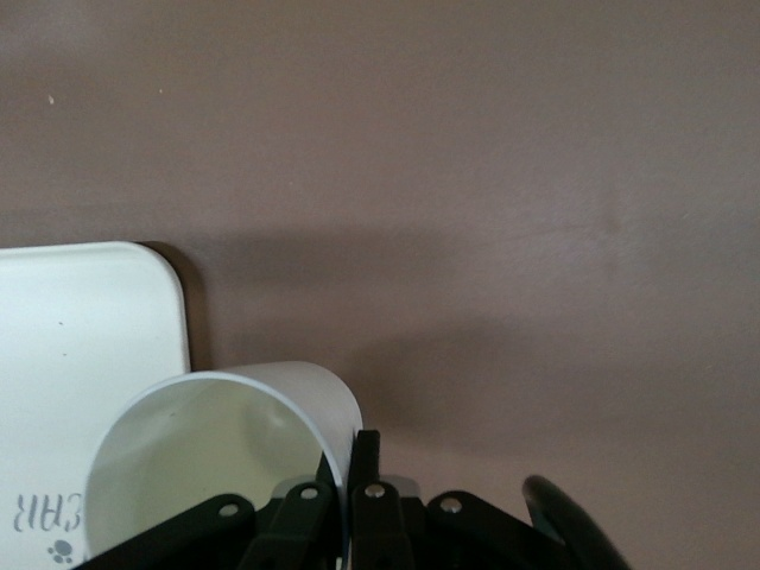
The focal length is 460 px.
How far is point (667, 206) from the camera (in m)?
0.23
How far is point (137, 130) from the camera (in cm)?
25.0
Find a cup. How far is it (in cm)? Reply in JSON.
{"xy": [241, 430], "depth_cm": 20.1}
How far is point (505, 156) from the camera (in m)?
0.23
